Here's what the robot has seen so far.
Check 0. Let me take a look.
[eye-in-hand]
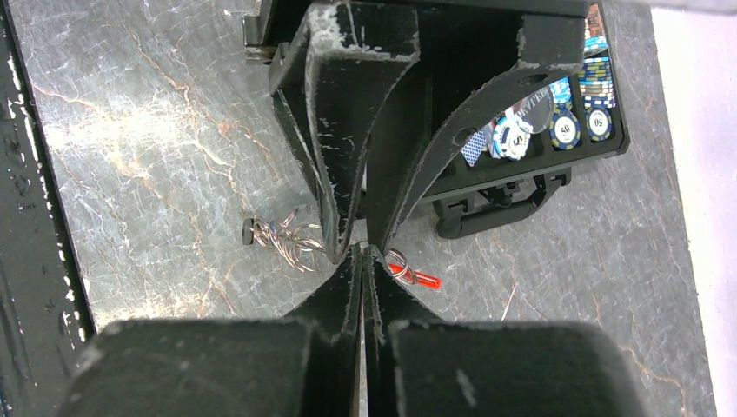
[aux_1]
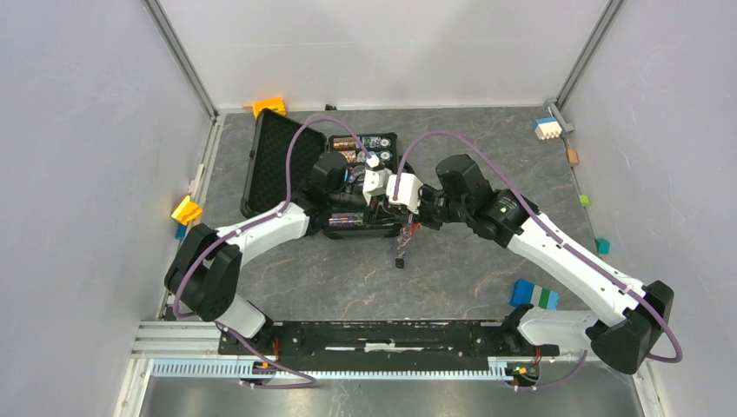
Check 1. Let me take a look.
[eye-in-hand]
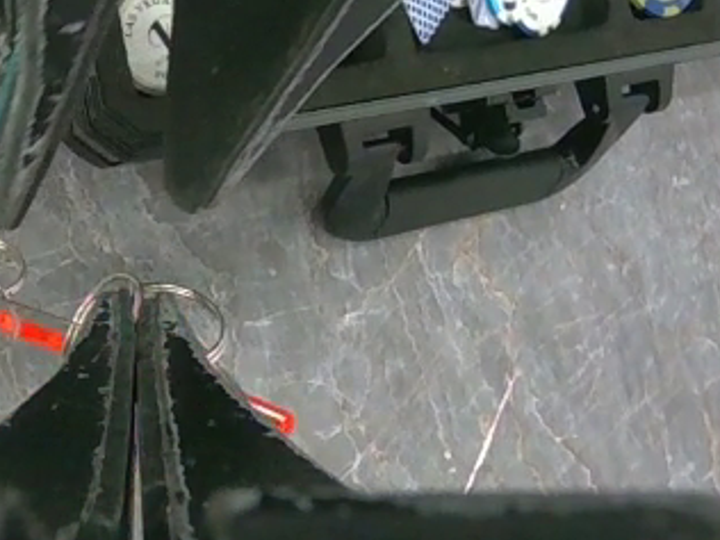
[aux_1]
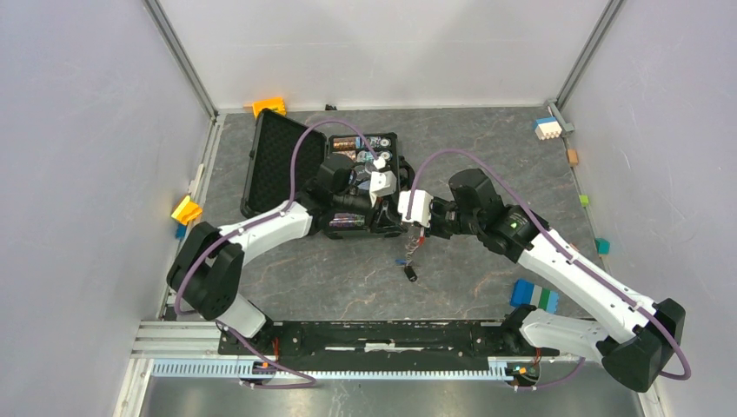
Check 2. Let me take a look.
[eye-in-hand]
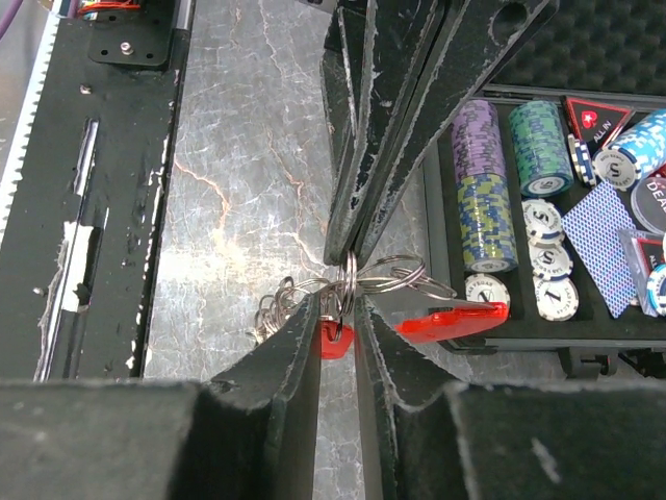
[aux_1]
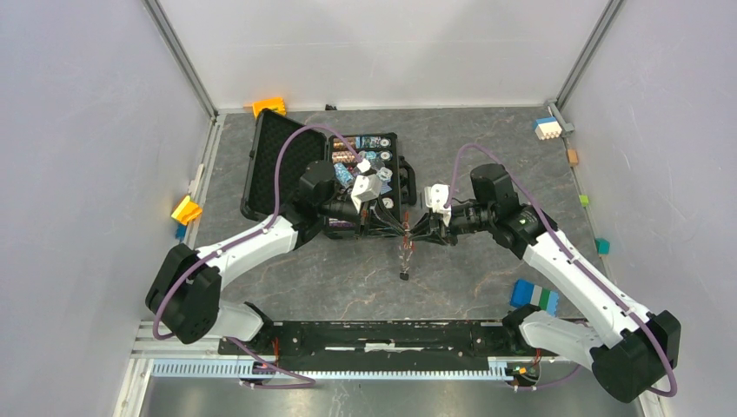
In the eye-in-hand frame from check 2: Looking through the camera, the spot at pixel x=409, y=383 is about 0.08 m away.
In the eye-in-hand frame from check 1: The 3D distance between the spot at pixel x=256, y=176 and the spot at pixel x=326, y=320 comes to 0.06 m.
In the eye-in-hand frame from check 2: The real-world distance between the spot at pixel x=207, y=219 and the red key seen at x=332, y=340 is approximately 0.25 m.
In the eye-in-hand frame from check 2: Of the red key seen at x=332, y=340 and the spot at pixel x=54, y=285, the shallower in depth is the red key seen at x=332, y=340.
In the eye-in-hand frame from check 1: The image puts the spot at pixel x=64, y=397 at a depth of 0.10 m.
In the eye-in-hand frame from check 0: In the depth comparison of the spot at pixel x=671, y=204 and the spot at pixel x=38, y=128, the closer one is the spot at pixel x=38, y=128.
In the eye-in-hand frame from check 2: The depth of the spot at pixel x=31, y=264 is 0.35 m.
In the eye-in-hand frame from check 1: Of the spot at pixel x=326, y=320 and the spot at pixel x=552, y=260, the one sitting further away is the spot at pixel x=552, y=260.
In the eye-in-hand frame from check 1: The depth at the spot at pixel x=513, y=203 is 0.43 m.
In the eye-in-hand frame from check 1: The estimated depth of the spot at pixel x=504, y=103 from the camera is 0.37 m.
